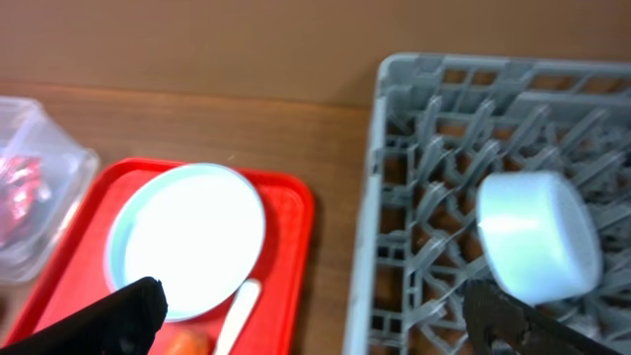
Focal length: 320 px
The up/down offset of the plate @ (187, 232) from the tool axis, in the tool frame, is 5.8in down.
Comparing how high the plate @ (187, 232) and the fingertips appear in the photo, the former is higher.
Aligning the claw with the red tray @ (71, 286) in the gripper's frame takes 11.1in left and 7.8in down.
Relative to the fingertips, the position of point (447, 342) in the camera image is lower.
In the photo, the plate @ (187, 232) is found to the left of the gripper.
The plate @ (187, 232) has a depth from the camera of 15.1in.
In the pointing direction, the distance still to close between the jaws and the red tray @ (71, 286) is 8.2in.
